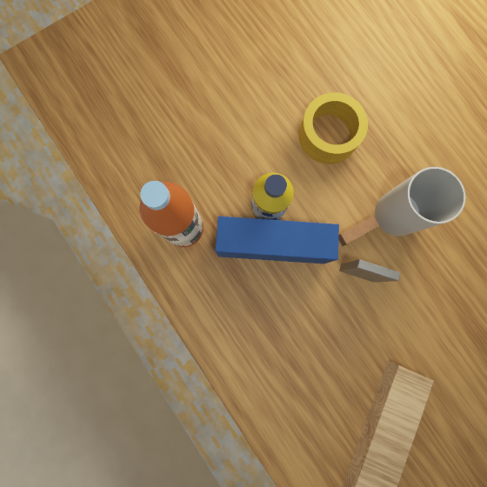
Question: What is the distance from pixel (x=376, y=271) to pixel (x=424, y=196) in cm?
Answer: 17.5

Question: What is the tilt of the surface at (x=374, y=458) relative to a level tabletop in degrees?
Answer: 0

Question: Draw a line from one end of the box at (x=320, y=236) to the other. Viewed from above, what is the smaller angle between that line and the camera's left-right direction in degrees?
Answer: 4

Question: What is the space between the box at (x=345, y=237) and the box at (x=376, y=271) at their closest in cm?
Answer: 3.0

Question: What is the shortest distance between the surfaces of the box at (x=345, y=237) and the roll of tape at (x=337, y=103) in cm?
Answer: 10.9

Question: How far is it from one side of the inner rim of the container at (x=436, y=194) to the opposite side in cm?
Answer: 7.5

